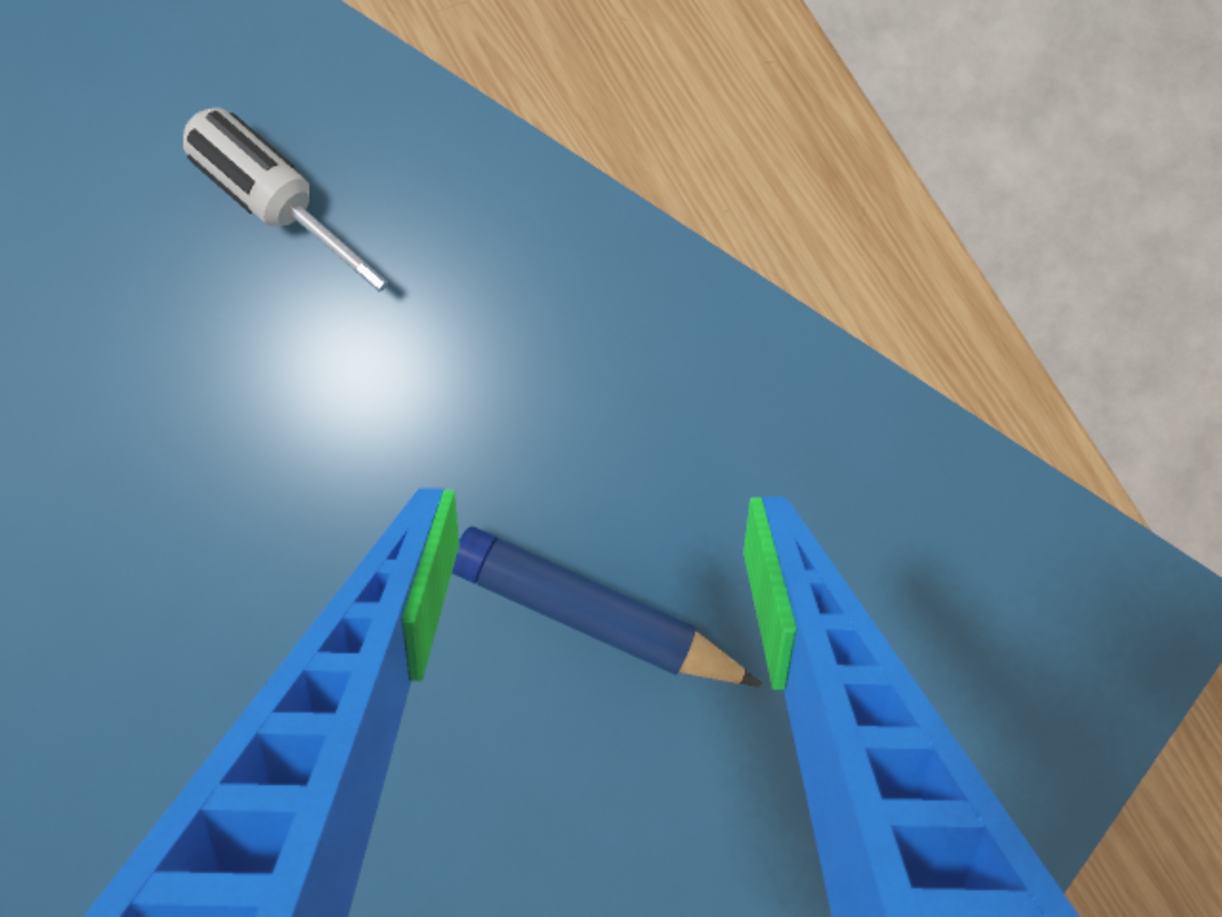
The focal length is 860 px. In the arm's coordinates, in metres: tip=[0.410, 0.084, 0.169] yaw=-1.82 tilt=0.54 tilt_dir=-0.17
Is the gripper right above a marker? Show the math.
Marker: at (592, 608)
Spot straight below the gripper: (622, 499)
Gap right in the picture ≈ -0.008 m
Gap up in the picture ≈ -0.034 m
Picture right, in the arm's axes = (cos(yaw), sin(yaw)) = (cos(-1.82), sin(-1.82)) = (-0.247, -0.969)
Picture up, in the arm's axes = (-sin(yaw), cos(yaw)) = (0.969, -0.247)
Move = gap right × picture right + gap up × picture up = -0.008 × (-0.247, -0.969) + (-0.034) × (0.969, -0.247) = (-0.031, 0.016) m
New position = tip + move = (0.410, 0.084) + (-0.031, 0.016) = (0.379, 0.100) m
Distance to move = √((-0.031)² + 0.016²) = 0.035 m
Lined up (within 0.02 m)? 0.035 ≥ 0.02, so no
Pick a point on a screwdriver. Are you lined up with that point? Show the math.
Screwdriver: at (260, 180)
Spot straight below the gripper: (622, 499)
Gap right in the picture ≈ -0.117 m
Gap up in the picture ≈ 0.098 m
Picture right, in the arm's axes = (cos(yaw), sin(yaw)) = (cos(-1.82), sin(-1.82)) = (-0.247, -0.969)
Picture up, in the arm's axes = (-sin(yaw), cos(yaw)) = (0.969, -0.247)
Move = gap right × picture right + gap up × picture up = -0.117 × (-0.247, -0.969) + 0.098 × (0.969, -0.247) = (0.124, 0.089) m
New position = tip + move = (0.410, 0.084) + (0.124, 0.089) = (0.534, 0.173) m
Distance to move = √(0.124² + 0.089²) = 0.153 m
Lined up (within 0.02 m)? 0.153 ≥ 0.02, so no
